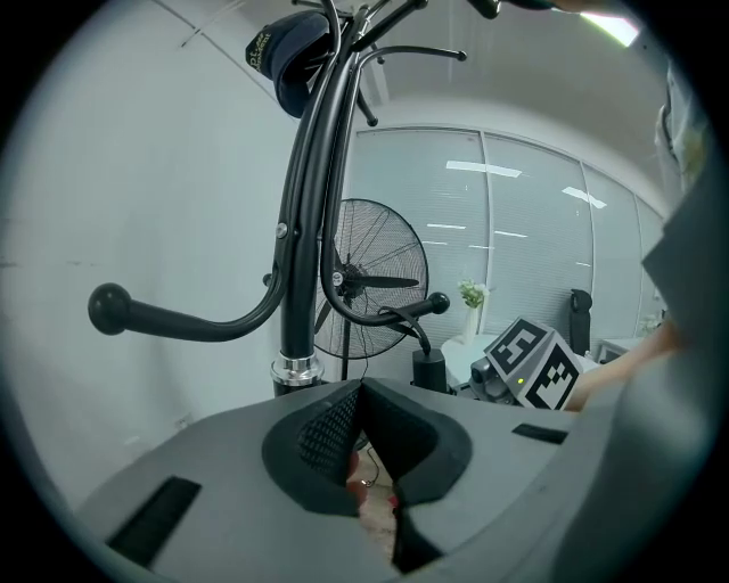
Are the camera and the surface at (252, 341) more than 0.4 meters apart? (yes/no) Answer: yes
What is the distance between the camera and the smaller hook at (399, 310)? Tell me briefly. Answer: Depth: 0.159 meters.
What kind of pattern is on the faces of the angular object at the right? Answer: Black-and-white square marker patterns
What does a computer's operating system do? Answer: Manages its hardware and software
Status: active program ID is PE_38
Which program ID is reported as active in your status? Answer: The active program ID is PE_38.
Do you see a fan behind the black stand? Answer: Yes, there is a large round fan behind the stand.
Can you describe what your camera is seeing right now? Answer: I see a black coat rack with curved hooks and a dark cap hanging on it, with a large fan, a vase of flowers and glass partitions behind it.
